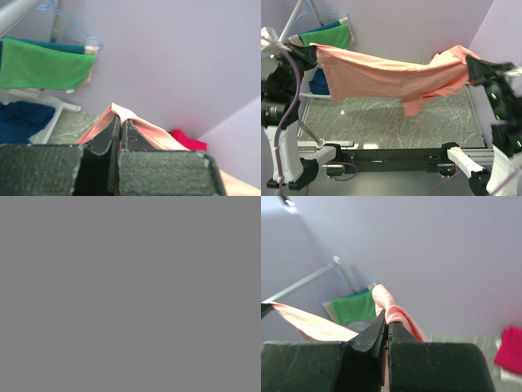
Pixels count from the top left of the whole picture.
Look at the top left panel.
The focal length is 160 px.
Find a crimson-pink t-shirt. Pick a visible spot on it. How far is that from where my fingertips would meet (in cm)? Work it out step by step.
Where the fingertips would meet: pixel (123, 118), depth: about 14.9 cm
Crimson-pink t-shirt: pixel (188, 141), depth: about 98.4 cm
Ahead = object depth - fingertip depth = 98.4 - 14.9 = 83.5 cm
Right of the fingertips: about 36.7 cm
Down from the fingertips: about 24.2 cm
Distance = sqrt(ahead^2 + right^2 + down^2) = sqrt(83.5^2 + 36.7^2 + 24.2^2) = 94.4 cm
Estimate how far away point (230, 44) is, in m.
0.643
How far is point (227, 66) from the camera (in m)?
0.715
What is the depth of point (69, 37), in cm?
58.2
